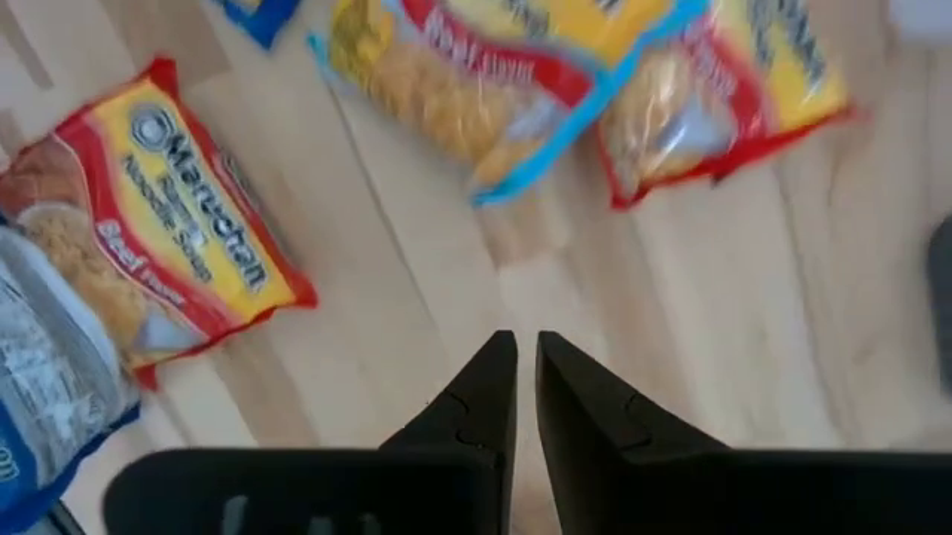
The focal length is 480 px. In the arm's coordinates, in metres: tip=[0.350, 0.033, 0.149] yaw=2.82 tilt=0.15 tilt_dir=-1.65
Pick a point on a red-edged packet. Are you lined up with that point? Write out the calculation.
Red-edged packet: at (149, 237)
Where the gripper would land: (511, 240)
Gap right in the picture ≈ -0.177 m
Gap up in the picture ≈ 0.007 m
Picture right, in the arm's axes = (cos(yaw), sin(yaw)) = (cos(2.82), sin(2.82)) = (-0.949, 0.316)
Picture up, in the arm's axes = (-sin(yaw), cos(yaw)) = (-0.316, -0.949)
Move = gap right × picture right + gap up × picture up = -0.177 × (-0.949, 0.316) + 0.007 × (-0.316, -0.949) = (0.166, -0.063) m
New position = tip + move = (0.350, 0.033) + (0.166, -0.063) = (0.516, -0.030) m
Length of the move = √(0.166² + (-0.063)²) = 0.178 m
Lined up (within 0.02 m)? 0.178 ≥ 0.02, so no
